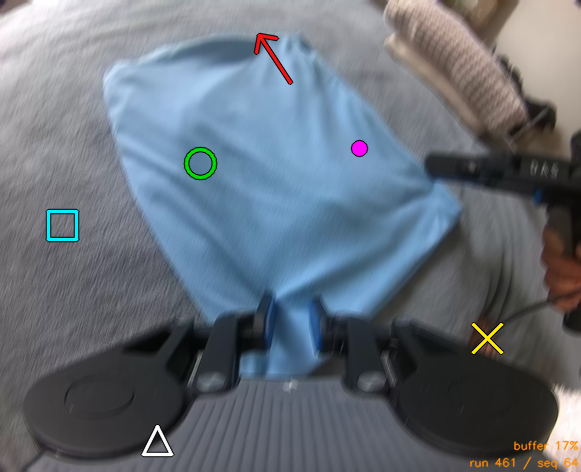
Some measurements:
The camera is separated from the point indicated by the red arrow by 28.2 cm.
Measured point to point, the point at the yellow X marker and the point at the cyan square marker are 44.8 cm apart.
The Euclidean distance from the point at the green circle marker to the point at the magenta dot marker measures 14.2 cm.
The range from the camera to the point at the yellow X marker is 26.8 cm.
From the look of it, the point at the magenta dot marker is 23.6 cm from the camera.
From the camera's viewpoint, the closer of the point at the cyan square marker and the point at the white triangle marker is the point at the white triangle marker.
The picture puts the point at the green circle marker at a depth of 18.0 cm.
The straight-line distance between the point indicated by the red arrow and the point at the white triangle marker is 40.0 cm.
